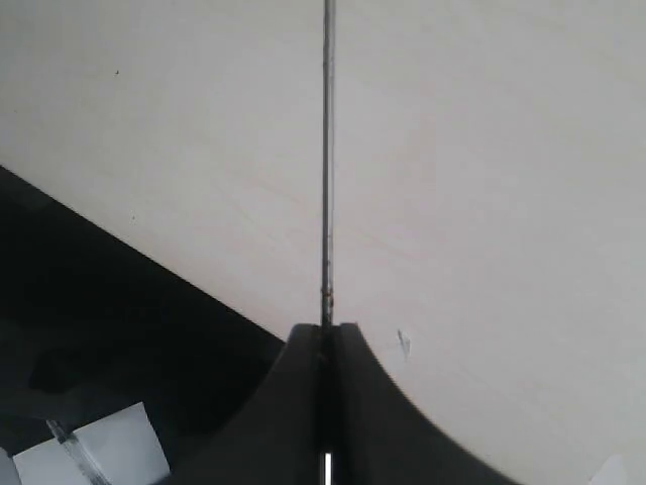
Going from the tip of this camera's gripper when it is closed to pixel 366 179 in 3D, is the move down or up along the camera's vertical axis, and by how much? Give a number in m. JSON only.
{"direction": "up", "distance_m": 0.056}

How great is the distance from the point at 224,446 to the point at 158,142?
24.1 cm

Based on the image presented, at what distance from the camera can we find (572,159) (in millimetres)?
234

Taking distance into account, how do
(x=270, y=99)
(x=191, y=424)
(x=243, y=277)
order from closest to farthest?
(x=270, y=99) → (x=243, y=277) → (x=191, y=424)

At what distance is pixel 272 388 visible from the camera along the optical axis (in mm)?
87

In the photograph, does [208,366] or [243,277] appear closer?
[243,277]

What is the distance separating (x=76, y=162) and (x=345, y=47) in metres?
0.173

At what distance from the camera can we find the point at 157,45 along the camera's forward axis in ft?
0.901

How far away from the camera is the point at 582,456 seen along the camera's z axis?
25.4 centimetres

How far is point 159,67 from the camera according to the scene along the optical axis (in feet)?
0.906

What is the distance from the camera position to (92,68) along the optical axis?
0.286 m

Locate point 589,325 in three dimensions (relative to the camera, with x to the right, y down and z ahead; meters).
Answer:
(0.130, 0.050, 0.243)

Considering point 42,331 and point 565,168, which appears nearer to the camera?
point 565,168

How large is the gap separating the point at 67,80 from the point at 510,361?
11.42 inches

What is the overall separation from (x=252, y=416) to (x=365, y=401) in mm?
18

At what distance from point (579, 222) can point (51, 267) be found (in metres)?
0.303

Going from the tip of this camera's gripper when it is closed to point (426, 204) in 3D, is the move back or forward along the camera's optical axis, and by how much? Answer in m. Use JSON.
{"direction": "forward", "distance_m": 0.133}

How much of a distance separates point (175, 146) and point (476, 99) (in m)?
0.163

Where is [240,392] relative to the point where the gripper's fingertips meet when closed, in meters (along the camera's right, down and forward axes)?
(-0.061, 0.091, 0.247)

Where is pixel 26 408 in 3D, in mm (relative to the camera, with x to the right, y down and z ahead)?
(-203, 128, 346)

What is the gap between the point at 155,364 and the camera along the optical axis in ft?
1.265

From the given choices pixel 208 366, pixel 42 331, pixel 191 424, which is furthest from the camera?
pixel 191 424

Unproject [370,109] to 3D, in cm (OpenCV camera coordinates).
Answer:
(2.5, -5.7, 25.2)

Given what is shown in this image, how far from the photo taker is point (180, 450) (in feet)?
1.287

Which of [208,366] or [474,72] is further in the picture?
[208,366]

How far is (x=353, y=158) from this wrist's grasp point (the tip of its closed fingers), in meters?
0.154

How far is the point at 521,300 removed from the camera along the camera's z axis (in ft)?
0.818
